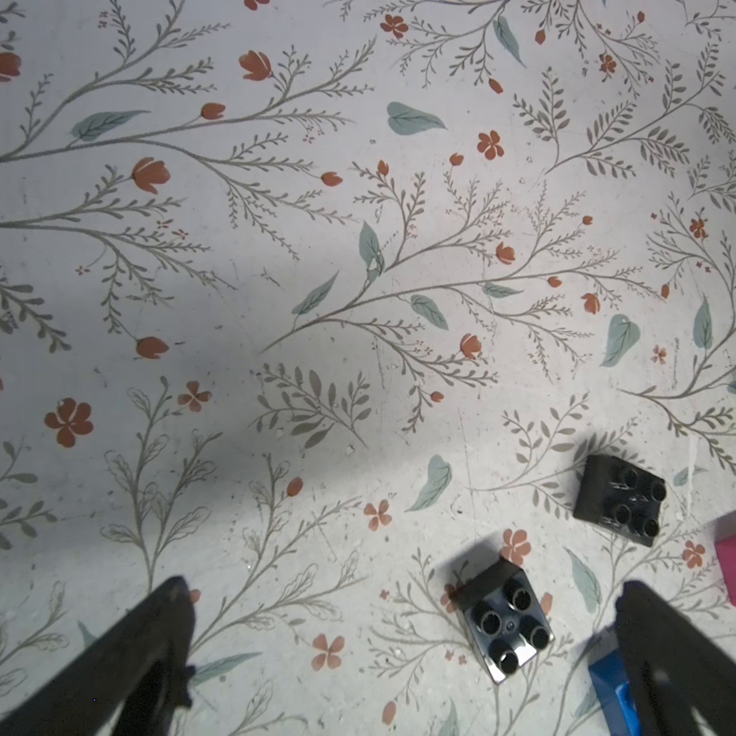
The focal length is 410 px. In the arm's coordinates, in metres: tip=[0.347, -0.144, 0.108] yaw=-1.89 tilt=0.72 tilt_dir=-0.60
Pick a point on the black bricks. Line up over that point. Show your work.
Black bricks: at (505, 621)
Where the gripper would land: (366, 536)
Gap right in the picture ≈ 0.056 m
Gap up in the picture ≈ -0.031 m
Picture right, in the arm's axes = (cos(yaw), sin(yaw)) = (cos(-1.89), sin(-1.89)) = (-0.314, -0.949)
Picture up, in the arm's axes = (-sin(yaw), cos(yaw)) = (0.949, -0.314)
Move = gap right × picture right + gap up × picture up = 0.056 × (-0.314, -0.949) + (-0.031) × (0.949, -0.314) = (-0.047, -0.043) m
New position = tip + move = (0.347, -0.144) + (-0.047, -0.043) = (0.300, -0.187) m
Length of the move = √((-0.047)² + (-0.043)²) = 0.064 m
Lined up already (within 0.02 m)? 0.064 ≥ 0.02, so no
